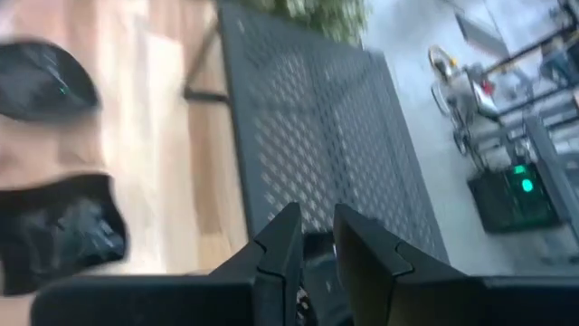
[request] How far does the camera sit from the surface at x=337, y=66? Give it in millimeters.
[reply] Somewhere near 324 millimeters.
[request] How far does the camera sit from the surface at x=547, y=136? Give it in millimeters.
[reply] Somewhere near 2337 millimeters.
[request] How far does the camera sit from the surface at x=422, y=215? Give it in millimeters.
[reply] Somewhere near 320 millimeters.
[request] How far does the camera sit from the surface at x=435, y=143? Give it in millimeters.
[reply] Somewhere near 2408 millimeters.
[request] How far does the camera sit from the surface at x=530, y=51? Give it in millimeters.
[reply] Somewhere near 2773 millimeters.
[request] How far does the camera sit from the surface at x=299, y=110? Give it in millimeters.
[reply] Somewhere near 271 millimeters.
